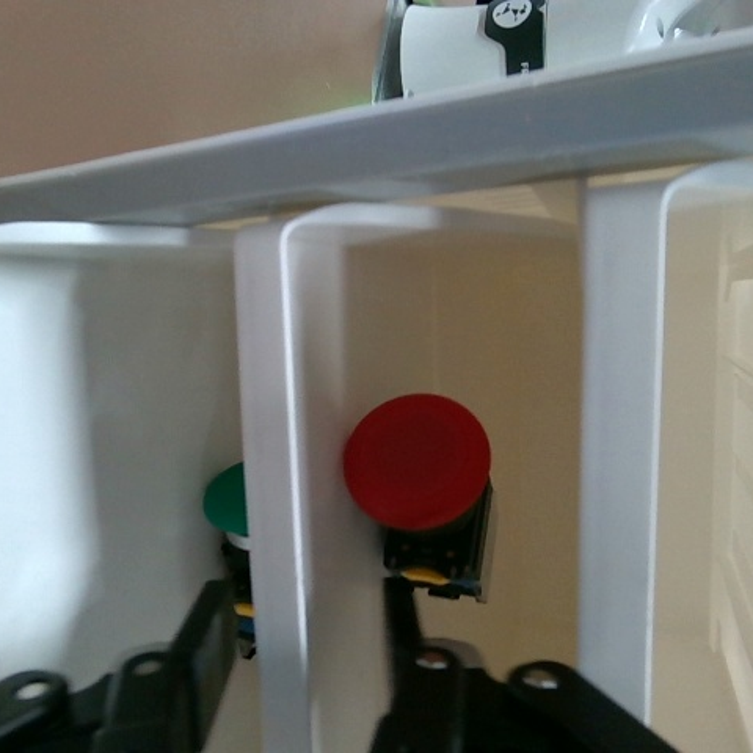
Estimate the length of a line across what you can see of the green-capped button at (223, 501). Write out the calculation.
Actual size: about 2.3 cm
Edges: (222, 470), (226, 533)
Size in pixels = sqrt((226 - 222)^2 + (533 - 470)^2) = 63 px
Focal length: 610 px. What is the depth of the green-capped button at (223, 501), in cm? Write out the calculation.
Distance = focal length * actual size / size in pixels = 610 * 2.3 / 63 = 22.3 cm
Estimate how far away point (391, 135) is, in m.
0.104
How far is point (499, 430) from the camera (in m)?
0.278
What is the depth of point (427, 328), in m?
0.212
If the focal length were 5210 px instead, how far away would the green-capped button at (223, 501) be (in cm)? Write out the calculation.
Distance = focal length * actual size / size in pixels = 5210 * 2.3 / 63 = 190.2 cm
